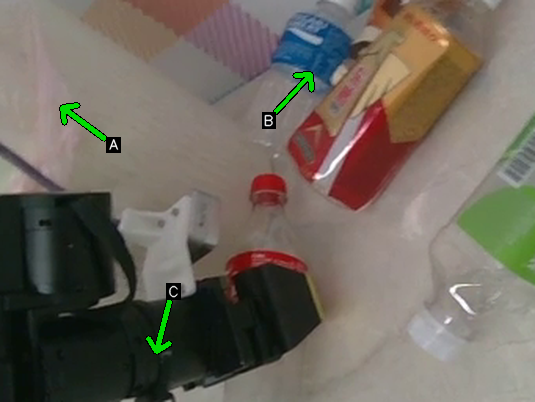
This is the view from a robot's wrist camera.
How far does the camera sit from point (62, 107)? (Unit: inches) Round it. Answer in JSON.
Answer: {"result_in": 17}
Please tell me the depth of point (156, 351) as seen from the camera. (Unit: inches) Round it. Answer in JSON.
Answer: {"result_in": 14}
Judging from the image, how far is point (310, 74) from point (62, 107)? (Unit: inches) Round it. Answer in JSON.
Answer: {"result_in": 8}
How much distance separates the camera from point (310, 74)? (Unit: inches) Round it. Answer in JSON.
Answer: {"result_in": 20}
